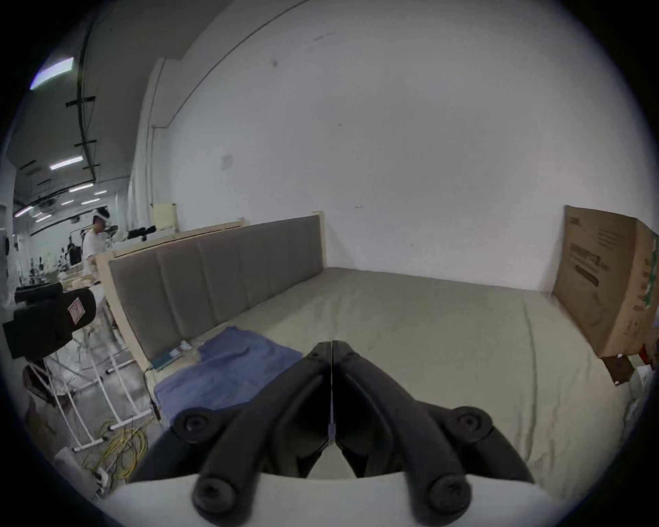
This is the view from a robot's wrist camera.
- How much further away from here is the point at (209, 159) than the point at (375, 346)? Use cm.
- about 128.3 centimetres
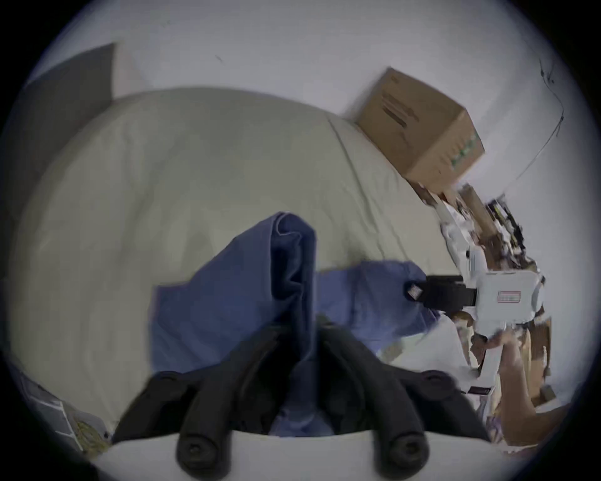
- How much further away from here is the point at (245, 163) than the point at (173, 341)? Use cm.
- about 21.2 centimetres
